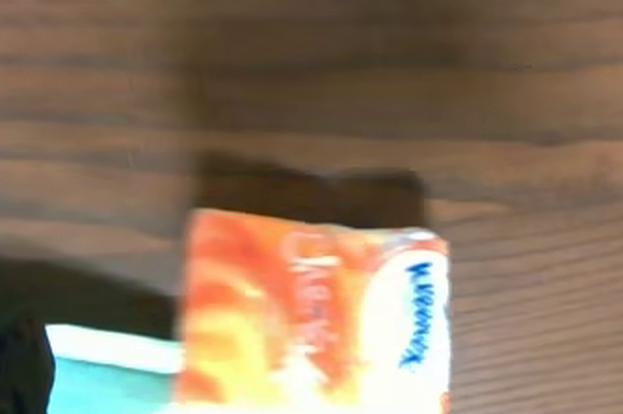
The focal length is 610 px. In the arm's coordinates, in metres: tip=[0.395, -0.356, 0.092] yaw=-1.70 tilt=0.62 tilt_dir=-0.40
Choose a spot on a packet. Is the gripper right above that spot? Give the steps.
Packet: at (317, 338)
Going straight down, the gripper lands at: (318, 308)
Error right in the image ≈ -0.001 m
Error up in the image ≈ -0.007 m
Image right, in the arm's axes = (cos(yaw), sin(yaw)) = (cos(-1.70), sin(-1.70)) = (-0.129, -0.992)
Image up, in the arm's axes = (-sin(yaw), cos(yaw)) = (0.992, -0.129)
Move = error right × image right + error up × image up = -0.001 × (-0.129, -0.992) + (-0.007) × (0.992, -0.129) = (-0.007, 0.002) m
New position = tip + move = (0.395, -0.356) + (-0.007, 0.002) = (0.388, -0.354) m
Distance to move = √((-0.007)² + 0.002²) = 0.007 m
Lined up (within 0.02 m)? 0.007 < 0.02, so yes
